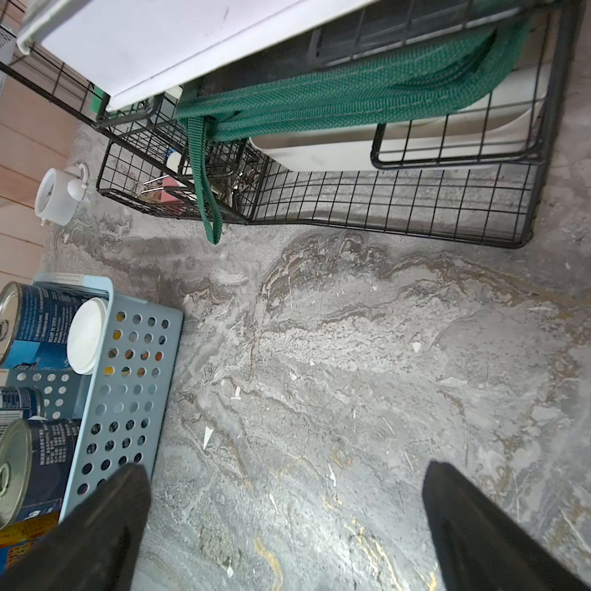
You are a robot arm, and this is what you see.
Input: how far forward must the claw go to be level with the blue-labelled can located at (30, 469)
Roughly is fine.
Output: ~0.11 metres
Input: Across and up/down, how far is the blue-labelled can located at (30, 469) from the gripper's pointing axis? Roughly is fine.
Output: 0.20 metres to the left, then 0.14 metres down
